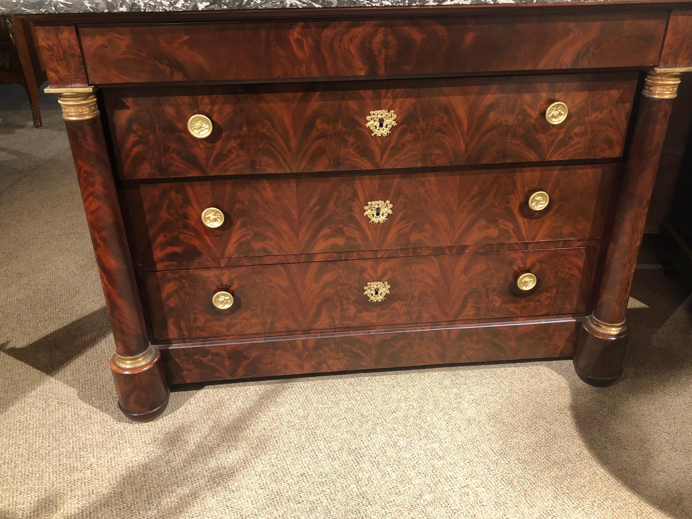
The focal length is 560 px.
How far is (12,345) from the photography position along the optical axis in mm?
1635

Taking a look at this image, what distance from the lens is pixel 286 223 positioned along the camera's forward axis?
1239 mm

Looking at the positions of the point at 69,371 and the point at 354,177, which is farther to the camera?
the point at 69,371

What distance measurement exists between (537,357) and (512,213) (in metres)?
0.43

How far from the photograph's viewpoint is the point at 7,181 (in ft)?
8.95

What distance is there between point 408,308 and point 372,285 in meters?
0.11

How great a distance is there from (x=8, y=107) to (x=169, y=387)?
3222mm

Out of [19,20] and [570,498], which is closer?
[570,498]

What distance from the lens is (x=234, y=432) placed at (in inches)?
51.8

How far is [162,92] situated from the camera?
1.08 metres

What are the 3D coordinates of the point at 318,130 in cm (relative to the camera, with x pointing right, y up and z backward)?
(-5, 26, -114)

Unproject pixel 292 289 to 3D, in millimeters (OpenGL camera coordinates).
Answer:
(-124, -70, -1320)

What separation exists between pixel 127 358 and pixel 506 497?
0.87 meters

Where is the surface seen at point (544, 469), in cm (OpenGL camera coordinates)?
(43, -45, -121)

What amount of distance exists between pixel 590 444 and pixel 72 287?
5.40ft

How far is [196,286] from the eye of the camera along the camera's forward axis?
129 cm

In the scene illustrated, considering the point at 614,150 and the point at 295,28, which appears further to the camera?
the point at 614,150

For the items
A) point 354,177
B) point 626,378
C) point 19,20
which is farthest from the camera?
point 19,20

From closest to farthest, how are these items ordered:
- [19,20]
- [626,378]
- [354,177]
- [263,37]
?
[263,37] → [354,177] → [626,378] → [19,20]

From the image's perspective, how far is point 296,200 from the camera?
47.9 inches

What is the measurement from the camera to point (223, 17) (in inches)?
39.2

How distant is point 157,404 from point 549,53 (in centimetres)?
115

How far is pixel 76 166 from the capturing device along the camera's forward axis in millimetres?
1083
